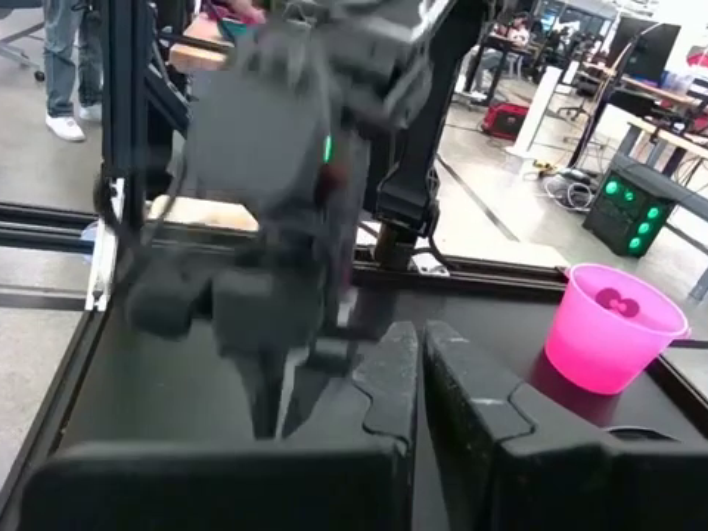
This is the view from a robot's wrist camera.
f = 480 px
* **estimated depth of the surface at (592, 71) (feet):** 12
* **distant one of the surface at (46, 117), the surface at (6, 235):** surface at (46, 117)
* **3D dist the surface at (311, 65) to the surface at (6, 235) (feet):** 2
* **excess range of the surface at (83, 189) relative to the surface at (311, 65) (feet):** 7
